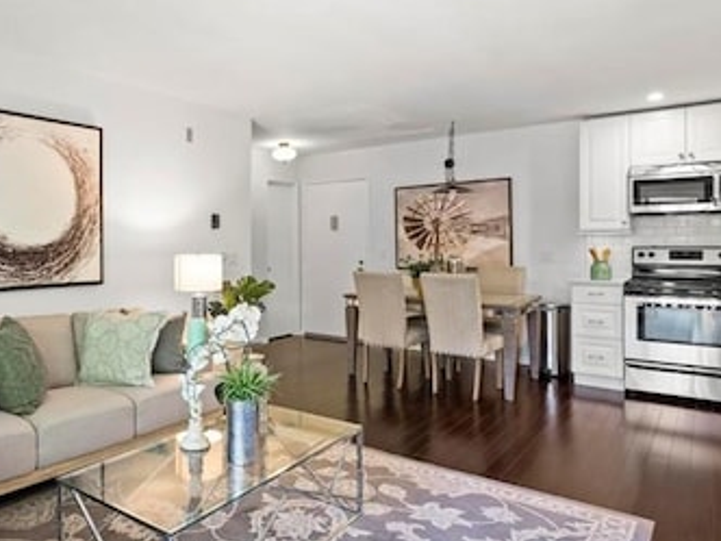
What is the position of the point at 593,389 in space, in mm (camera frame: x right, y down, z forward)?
(1851, 984, 5364)

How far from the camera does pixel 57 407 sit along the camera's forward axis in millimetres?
2729

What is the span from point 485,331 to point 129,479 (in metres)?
3.80

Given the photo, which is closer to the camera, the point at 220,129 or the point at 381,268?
the point at 220,129

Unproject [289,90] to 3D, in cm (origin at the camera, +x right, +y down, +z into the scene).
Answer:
(-55, -133, 422)

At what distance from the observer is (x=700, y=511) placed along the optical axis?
314 cm

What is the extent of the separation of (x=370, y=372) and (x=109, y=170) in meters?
3.09

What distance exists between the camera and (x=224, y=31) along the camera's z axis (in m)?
2.99

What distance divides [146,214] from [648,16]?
3.20 m

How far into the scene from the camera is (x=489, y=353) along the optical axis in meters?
4.88

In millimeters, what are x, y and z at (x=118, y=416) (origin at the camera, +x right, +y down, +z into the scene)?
(-1296, 776, 2909)

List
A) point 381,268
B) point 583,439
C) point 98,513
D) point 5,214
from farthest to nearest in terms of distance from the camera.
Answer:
point 381,268, point 583,439, point 5,214, point 98,513

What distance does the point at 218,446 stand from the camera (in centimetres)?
244

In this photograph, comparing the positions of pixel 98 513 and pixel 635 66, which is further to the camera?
pixel 635 66

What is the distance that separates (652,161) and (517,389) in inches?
87.7

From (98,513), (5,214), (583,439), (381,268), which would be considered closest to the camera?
(98,513)

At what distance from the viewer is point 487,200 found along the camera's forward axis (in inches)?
257

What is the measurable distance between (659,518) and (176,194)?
3478 mm

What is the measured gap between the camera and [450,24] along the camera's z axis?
3.16 metres

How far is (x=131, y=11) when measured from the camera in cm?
265

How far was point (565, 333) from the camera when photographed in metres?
5.79

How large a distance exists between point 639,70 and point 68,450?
4.23 metres

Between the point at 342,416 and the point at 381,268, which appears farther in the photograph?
the point at 381,268
